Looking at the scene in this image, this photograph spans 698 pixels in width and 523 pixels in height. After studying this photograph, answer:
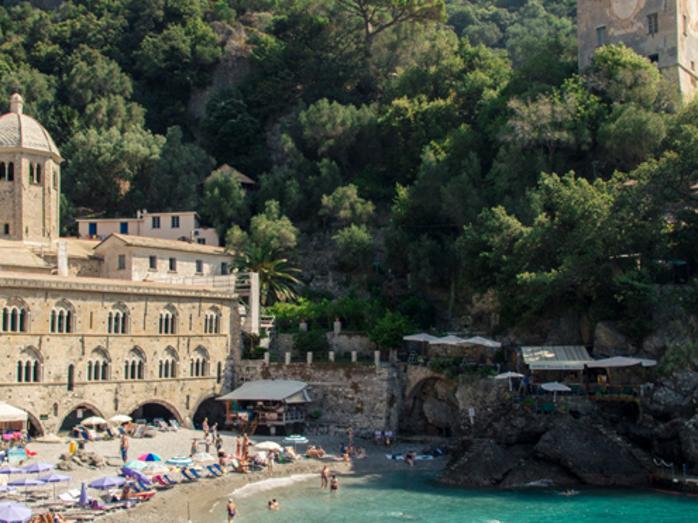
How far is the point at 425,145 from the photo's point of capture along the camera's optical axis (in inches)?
2070

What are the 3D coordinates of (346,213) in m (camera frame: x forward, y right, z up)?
(50.12, -0.17, 2.73)

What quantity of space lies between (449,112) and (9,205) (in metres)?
25.8

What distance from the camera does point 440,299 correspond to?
46.2m

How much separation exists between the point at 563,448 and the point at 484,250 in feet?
36.8

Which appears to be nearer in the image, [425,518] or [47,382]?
[425,518]

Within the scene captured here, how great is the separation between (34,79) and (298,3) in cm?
2106

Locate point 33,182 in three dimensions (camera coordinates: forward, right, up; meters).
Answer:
(45.86, -16.74, 4.19)

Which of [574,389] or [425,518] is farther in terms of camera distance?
[574,389]

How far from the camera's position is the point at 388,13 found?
211 ft

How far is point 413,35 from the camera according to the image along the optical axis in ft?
207

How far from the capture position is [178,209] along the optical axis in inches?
2190

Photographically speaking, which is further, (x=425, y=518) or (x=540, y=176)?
(x=540, y=176)

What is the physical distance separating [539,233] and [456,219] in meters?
6.92

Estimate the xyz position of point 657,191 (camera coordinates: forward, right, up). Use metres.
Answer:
(38.37, 13.22, 3.02)

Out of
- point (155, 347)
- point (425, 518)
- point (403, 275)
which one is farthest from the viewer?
point (403, 275)

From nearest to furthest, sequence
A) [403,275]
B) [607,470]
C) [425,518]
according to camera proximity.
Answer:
[425,518]
[607,470]
[403,275]

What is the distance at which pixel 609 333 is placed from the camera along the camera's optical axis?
38635 mm

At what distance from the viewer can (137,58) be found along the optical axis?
221 ft

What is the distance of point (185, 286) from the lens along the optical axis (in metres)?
40.9

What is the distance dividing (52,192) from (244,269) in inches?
440

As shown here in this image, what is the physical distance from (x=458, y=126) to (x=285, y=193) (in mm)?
11191

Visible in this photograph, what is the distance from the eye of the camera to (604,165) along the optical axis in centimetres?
4629
